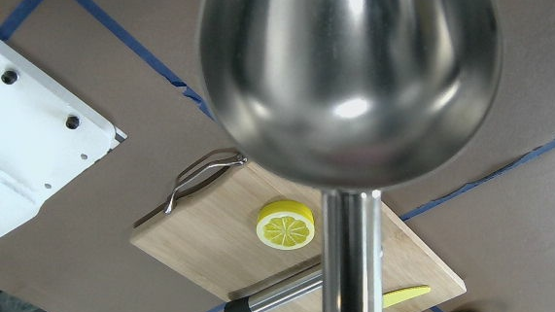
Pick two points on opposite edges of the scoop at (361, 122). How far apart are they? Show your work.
Actual size ≈ 6.8 cm
Endpoints: (220, 122), (480, 122)
Size in pixels = 480 - 220 = 260 px
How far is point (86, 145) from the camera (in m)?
0.41
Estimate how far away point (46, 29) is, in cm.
35.8
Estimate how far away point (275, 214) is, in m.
0.44
